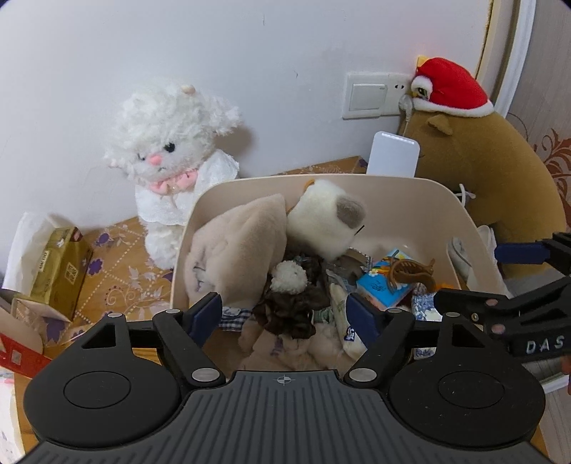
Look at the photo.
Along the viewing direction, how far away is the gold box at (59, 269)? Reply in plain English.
The depth of the gold box at (59, 269) is 10.7 inches.

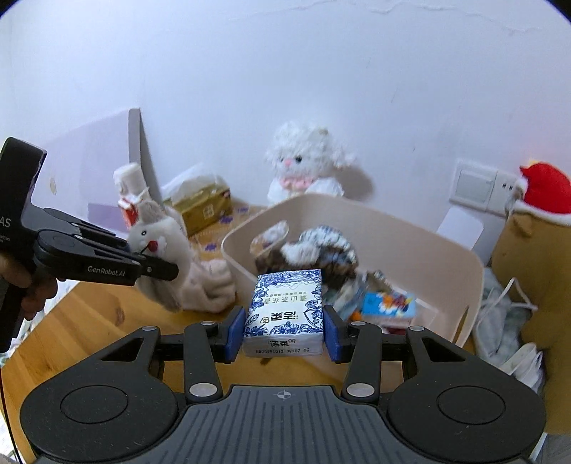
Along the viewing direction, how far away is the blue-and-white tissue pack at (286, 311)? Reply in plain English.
The depth of the blue-and-white tissue pack at (286, 311) is 5.3 inches.

